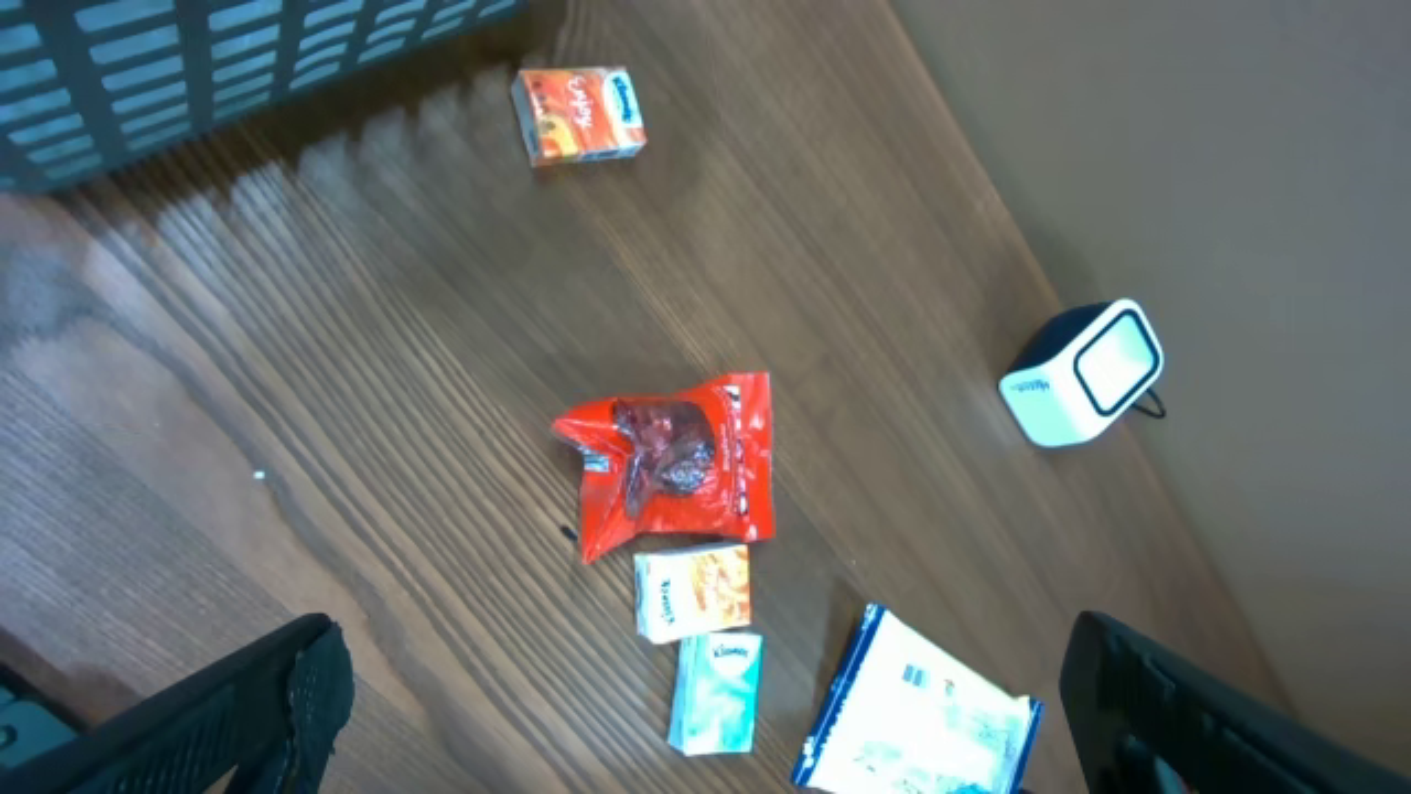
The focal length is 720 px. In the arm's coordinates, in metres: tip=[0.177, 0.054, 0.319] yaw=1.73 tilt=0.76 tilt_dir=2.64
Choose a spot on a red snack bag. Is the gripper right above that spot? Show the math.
Red snack bag: at (677, 451)
Spot straight below the gripper: (389, 521)
Error right in the image ~ 0.151 m
Error up in the image ~ 0.042 m
Image right, in the arm's axes = (cos(yaw), sin(yaw)) = (cos(1.73), sin(1.73)) = (-0.159, 0.987)
Image up, in the arm's axes = (-sin(yaw), cos(yaw)) = (-0.987, -0.159)
Move = error right * image right + error up * image up = 0.151 * (-0.159, 0.987) + 0.042 * (-0.987, -0.159) = (-0.065, 0.142) m
Target = tip + move = (0.177, 0.054) + (-0.065, 0.142) = (0.112, 0.196) m
Length of the move = sqrt((-0.065)**2 + 0.142**2) = 0.156 m
Lined up (within 0.02 m)? 0.156 >= 0.02, so no
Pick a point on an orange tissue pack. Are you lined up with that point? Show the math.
Orange tissue pack: at (576, 102)
Spot straight below the gripper: (389, 521)
Error right in the image ~ 0.088 m
Error up in the image ~ 0.252 m
Image right, in the arm's axes = (cos(yaw), sin(yaw)) = (cos(1.73), sin(1.73)) = (-0.159, 0.987)
Image up, in the arm's axes = (-sin(yaw), cos(yaw)) = (-0.987, -0.159)
Move = error right * image right + error up * image up = 0.088 * (-0.159, 0.987) + 0.252 * (-0.987, -0.159) = (-0.263, 0.047) m
Target = tip + move = (0.177, 0.054) + (-0.263, 0.047) = (-0.086, 0.101) m
Length of the move = sqrt((-0.263)**2 + 0.047**2) = 0.267 m
Lined up (within 0.02 m)? 0.267 >= 0.02, so no
